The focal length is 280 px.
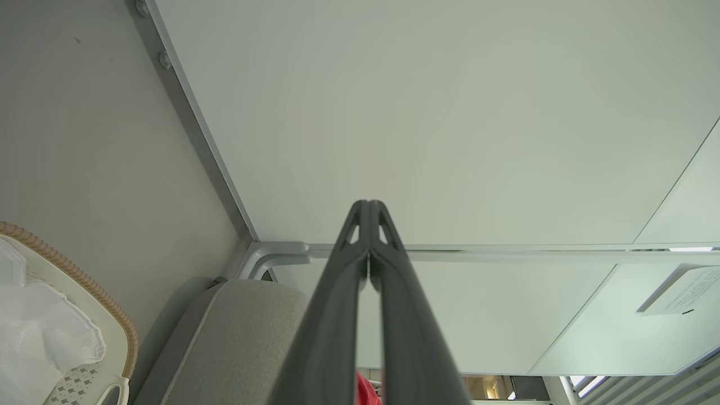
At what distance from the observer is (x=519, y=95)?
52.0 centimetres

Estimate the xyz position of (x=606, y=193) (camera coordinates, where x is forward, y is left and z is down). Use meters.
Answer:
(0.632, -0.579, 0.004)

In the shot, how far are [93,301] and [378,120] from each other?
0.541 metres

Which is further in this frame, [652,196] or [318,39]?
[652,196]

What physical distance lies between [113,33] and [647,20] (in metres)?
0.930

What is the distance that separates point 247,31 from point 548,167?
2.231ft

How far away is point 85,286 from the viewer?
31.0cm

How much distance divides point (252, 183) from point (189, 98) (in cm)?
24.2

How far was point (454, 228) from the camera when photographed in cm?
75.7

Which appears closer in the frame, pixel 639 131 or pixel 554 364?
pixel 639 131

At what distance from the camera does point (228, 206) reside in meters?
0.845

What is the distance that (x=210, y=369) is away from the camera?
487 mm

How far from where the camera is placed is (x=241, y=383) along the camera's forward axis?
471 mm

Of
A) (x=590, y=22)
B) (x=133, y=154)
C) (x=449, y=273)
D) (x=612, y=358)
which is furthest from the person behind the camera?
(x=612, y=358)

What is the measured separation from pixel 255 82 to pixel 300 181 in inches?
10.01

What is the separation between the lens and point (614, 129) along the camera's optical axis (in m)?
0.537

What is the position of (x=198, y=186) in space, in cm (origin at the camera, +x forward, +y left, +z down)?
(71.2, 42.4, -1.5)

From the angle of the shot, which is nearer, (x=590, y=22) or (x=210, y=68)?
(x=590, y=22)

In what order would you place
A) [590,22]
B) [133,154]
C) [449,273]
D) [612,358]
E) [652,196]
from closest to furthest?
[590,22] < [133,154] < [652,196] < [449,273] < [612,358]

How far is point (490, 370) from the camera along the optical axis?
1.258m

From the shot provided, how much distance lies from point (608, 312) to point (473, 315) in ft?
1.483

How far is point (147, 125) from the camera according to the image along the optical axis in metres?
0.558

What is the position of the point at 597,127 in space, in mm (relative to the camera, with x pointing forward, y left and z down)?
(539, -475, -130)
